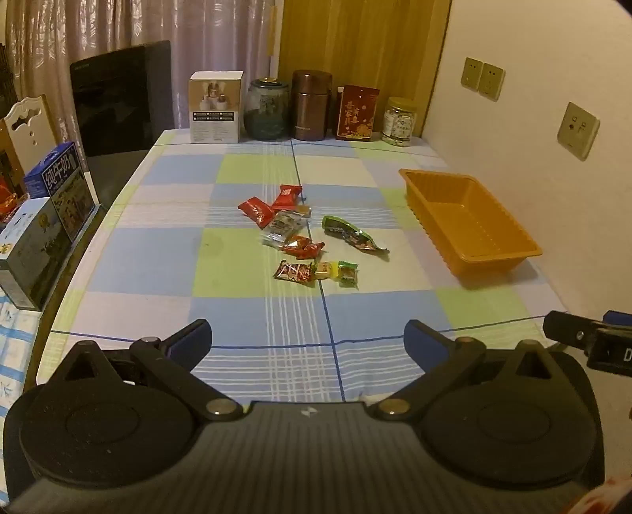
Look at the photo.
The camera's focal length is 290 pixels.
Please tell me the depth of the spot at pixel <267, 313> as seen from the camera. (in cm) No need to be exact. 36 cm.
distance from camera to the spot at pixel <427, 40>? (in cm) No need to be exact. 69 cm.
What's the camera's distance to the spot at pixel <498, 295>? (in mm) 413 mm.
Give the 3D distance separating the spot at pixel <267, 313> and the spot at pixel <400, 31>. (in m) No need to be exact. 0.85 m.
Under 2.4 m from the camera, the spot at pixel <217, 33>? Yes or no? Yes.
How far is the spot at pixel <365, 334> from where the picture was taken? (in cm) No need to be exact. 35 cm.
